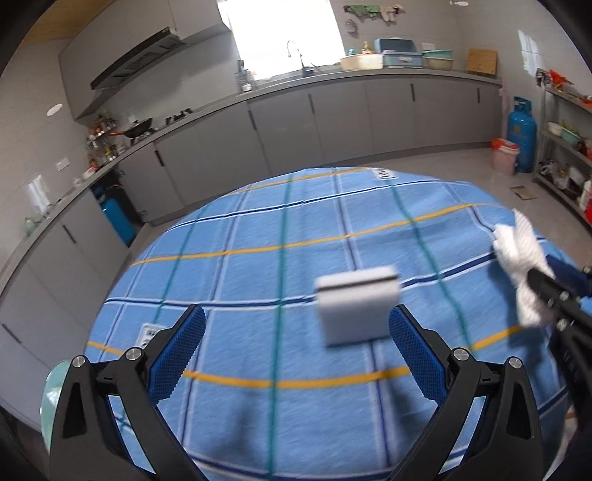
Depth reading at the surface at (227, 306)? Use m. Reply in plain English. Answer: The distance between the camera and the surface at (227, 306) comes out to 0.2 metres.
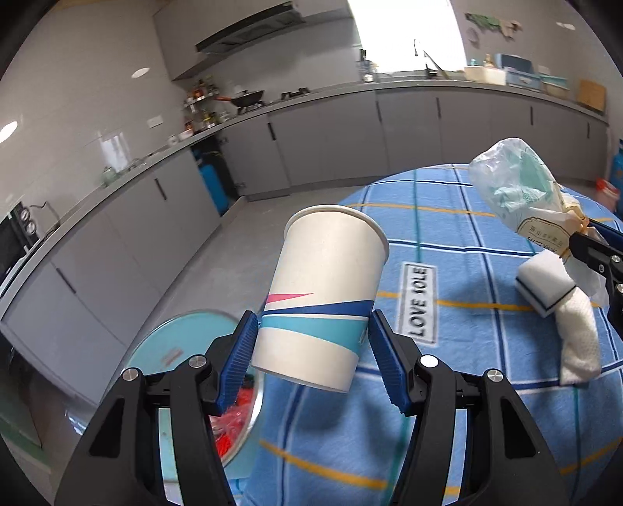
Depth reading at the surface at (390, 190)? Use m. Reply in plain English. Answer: The distance between the camera and the surface at (390, 190) comes out to 0.4 metres.
